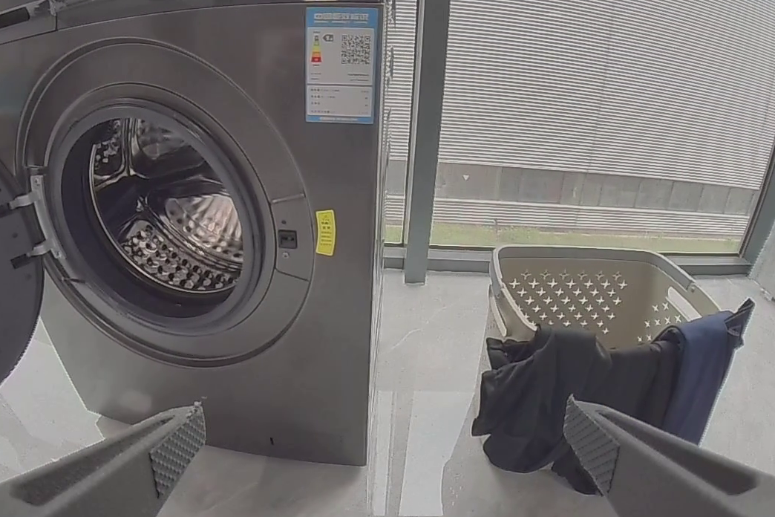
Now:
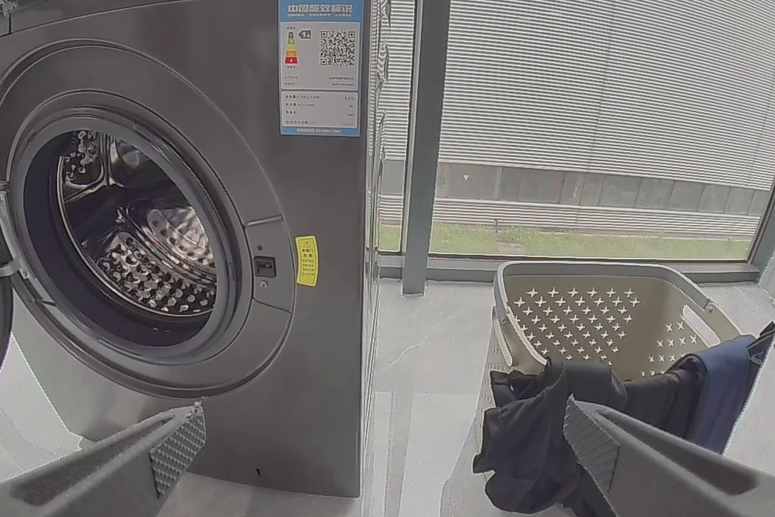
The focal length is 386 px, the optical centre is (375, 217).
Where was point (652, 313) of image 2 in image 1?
[639, 295]
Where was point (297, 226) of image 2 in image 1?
[318, 202]
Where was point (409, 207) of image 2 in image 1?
[410, 204]
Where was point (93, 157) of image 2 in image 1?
[115, 150]
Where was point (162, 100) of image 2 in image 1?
[200, 92]
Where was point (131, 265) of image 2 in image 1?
[150, 251]
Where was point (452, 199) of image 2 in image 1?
[452, 199]
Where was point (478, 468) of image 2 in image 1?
[476, 431]
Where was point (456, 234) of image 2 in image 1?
[456, 233]
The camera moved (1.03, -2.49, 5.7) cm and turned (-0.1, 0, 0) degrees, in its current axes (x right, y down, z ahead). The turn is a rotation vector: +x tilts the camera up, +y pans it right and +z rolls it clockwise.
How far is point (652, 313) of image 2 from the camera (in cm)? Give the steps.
Match in image 1: (639, 295)
Lens distortion: too large to triangulate
Depth by eye ≈ 62.5 cm
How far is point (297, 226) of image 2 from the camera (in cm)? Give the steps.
Match in image 1: (318, 202)
Lens distortion: small
Corrected for the turn = (318, 202) rotated by (0.1, 0, 0) degrees = (318, 201)
Shift in y = 201 - 226 = -25 px
Pixels from centre = 201 - 217 = -16 px
Depth = (focal length * move down - pixels from centre * move ahead) / shift = (386 * (-2.49) - (-16) * 5.7) / (-25) = (-961.14 - (-91.2)) / (-25) = -869.94 / (-25) = 34.8 cm
